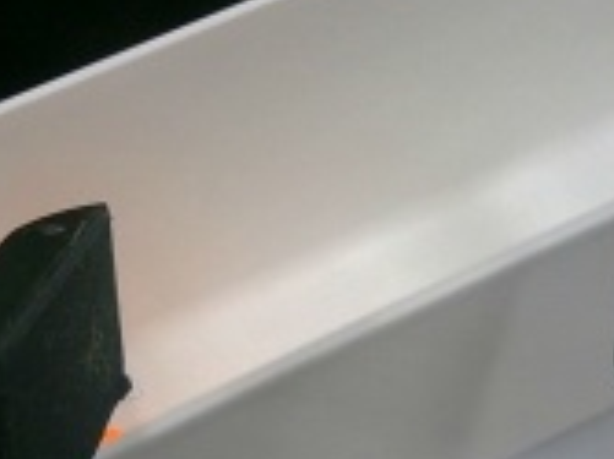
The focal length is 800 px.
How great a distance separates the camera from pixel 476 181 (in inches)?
10.22

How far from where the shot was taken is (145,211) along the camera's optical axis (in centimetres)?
21.7

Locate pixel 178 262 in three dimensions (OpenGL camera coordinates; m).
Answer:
(-0.038, -0.010, -0.234)

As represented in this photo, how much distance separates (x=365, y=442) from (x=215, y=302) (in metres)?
0.102

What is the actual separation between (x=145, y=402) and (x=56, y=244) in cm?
15.5

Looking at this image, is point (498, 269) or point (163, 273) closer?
point (498, 269)

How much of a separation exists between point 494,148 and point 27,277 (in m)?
0.192

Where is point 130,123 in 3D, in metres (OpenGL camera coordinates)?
(-0.043, 0.026, -0.198)

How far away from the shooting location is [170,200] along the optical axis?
8.60 inches

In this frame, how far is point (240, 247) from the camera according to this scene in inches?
9.45

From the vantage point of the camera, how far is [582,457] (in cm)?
20.2

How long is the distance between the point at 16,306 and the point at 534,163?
212 millimetres

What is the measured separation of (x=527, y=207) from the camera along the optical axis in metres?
0.257

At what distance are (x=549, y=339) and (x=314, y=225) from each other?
0.101m

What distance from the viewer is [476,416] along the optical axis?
171mm

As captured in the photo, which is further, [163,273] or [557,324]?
[163,273]

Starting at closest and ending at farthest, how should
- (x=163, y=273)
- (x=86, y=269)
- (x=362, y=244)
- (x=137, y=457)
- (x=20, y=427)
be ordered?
(x=20, y=427), (x=86, y=269), (x=137, y=457), (x=163, y=273), (x=362, y=244)

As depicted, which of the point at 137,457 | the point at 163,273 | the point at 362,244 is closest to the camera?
the point at 137,457

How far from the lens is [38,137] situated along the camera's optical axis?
191 millimetres

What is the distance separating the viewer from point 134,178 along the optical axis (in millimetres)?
209

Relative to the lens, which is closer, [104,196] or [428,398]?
[428,398]

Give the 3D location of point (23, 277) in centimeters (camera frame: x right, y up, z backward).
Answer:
(-3.1, -0.5, -8.6)

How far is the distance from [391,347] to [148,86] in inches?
3.76
